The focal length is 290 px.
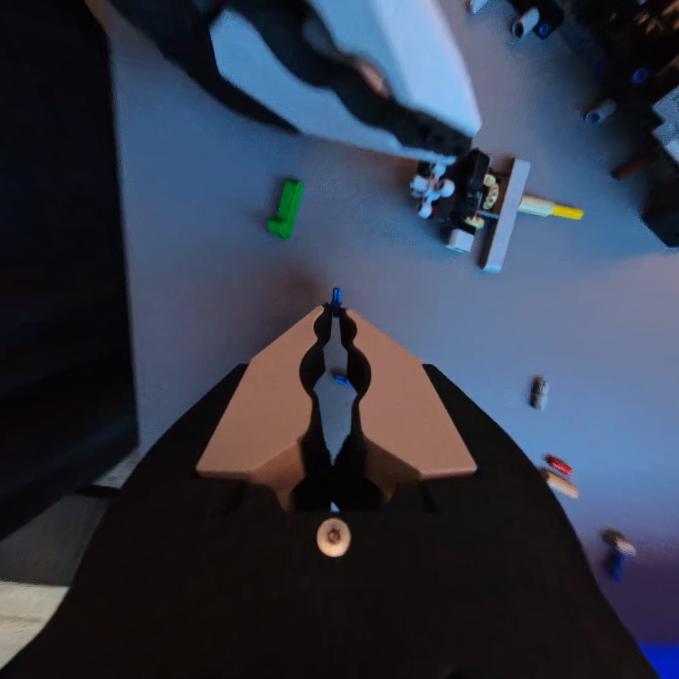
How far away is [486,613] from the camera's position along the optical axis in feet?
0.14

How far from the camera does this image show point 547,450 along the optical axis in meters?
0.16

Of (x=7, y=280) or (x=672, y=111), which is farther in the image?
(x=7, y=280)

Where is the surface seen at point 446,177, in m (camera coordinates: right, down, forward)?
(0.049, -0.074, 0.131)

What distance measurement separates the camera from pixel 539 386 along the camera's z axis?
6.06 inches

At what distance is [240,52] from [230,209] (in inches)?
2.94

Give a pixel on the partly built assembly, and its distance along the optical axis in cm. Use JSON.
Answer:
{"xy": [463, 205], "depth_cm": 13.7}

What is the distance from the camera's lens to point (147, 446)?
187 millimetres

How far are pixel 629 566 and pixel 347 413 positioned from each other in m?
0.18

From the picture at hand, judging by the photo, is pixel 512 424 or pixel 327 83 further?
pixel 512 424

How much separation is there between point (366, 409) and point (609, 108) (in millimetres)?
182

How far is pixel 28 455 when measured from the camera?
0.14 metres

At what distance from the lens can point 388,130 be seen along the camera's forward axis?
0.10 metres

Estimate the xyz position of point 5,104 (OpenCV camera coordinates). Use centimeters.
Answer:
(-16.0, -11.2, 13.7)

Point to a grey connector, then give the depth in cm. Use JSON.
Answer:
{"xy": [538, 392], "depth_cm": 15.3}

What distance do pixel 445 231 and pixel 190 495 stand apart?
0.521 feet

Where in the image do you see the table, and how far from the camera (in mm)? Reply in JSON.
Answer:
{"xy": [219, 330], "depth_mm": 175}

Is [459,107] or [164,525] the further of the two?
[459,107]

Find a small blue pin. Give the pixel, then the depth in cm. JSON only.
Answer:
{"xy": [336, 296], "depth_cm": 14.7}

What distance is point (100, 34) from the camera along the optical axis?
17.1 cm

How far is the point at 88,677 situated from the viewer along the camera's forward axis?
0.04 m
